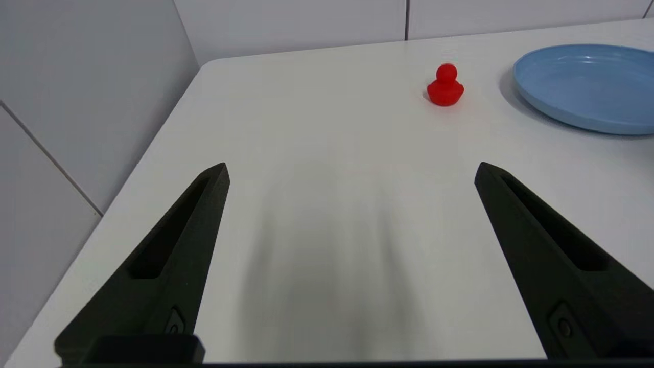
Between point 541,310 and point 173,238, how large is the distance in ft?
0.318

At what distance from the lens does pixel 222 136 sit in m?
0.429

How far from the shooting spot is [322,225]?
30.5 cm

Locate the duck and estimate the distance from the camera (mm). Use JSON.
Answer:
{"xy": [445, 86], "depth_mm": 412}

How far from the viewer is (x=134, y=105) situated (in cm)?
41.9

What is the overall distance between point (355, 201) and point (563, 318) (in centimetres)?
24.9

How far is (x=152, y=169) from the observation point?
39.4 cm

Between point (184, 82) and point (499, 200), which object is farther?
point (184, 82)

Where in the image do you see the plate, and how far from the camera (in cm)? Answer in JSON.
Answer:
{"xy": [587, 87], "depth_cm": 41.6}

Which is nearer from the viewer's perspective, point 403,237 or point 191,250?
point 191,250

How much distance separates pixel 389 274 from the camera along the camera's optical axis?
261 mm

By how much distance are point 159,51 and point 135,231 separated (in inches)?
12.07

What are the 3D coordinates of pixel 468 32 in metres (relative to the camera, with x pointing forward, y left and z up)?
(0.578, -0.241, 0.276)

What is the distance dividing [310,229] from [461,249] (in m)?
0.131

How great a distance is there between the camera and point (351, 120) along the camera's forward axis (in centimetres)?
42.4

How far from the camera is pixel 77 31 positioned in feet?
1.088

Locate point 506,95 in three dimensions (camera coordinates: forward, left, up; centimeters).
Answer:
(42.6, -22.7, 12.1)

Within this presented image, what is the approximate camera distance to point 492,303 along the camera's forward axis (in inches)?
9.30

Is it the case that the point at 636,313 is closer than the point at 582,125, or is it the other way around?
the point at 636,313
